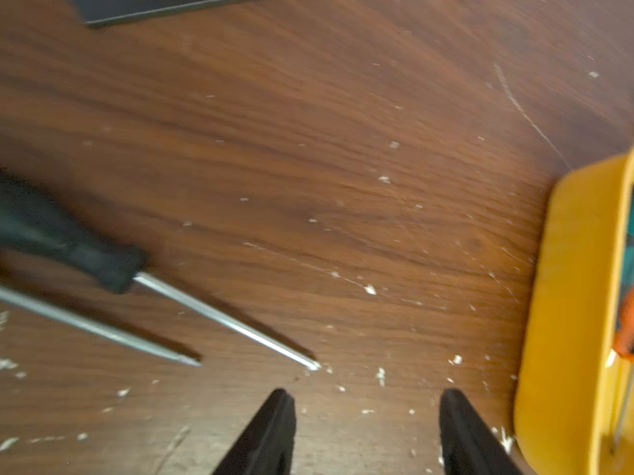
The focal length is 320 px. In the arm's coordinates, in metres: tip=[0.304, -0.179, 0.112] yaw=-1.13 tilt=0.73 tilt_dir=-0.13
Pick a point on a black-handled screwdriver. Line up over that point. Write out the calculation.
Black-handled screwdriver: pixel (15, 218)
Going straight down, the gripper lands at: (287, 328)
Offset right in the picture: about -0.110 m
Offset up in the picture: about 0.051 m
Picture right, in the arm's axes = (cos(yaw), sin(yaw)) = (cos(-1.13), sin(-1.13)) = (0.427, -0.904)
Picture up, in the arm's axes = (-sin(yaw), cos(yaw)) = (0.904, 0.427)
Move = offset right * picture right + offset up * picture up = -0.110 * (0.427, -0.904) + 0.051 * (0.904, 0.427) = (-0.001, 0.121) m
Target = tip + move = (0.304, -0.179) + (-0.001, 0.121) = (0.303, -0.058) m
Length of the move = sqrt((-0.001)^2 + 0.121^2) = 0.121 m
Lined up before the move (within 0.02 m)? 0.121 >= 0.02, so no
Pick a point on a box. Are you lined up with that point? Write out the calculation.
Box: pixel (566, 298)
Going straight down, the gripper lands at: (287, 328)
Offset right in the picture: about 0.171 m
Offset up in the picture: about 0.011 m
Picture right, in the arm's axes = (cos(yaw), sin(yaw)) = (cos(-1.13), sin(-1.13)) = (0.427, -0.904)
Picture up, in the arm's axes = (-sin(yaw), cos(yaw)) = (0.904, 0.427)
Move = offset right * picture right + offset up * picture up = 0.171 * (0.427, -0.904) + 0.011 * (0.904, 0.427) = (0.083, -0.150) m
Target = tip + move = (0.304, -0.179) + (0.083, -0.150) = (0.387, -0.329) m
Length of the move = sqrt(0.083^2 + (-0.150)^2) = 0.171 m
Lined up (within 0.02 m)? 0.171 >= 0.02, so no
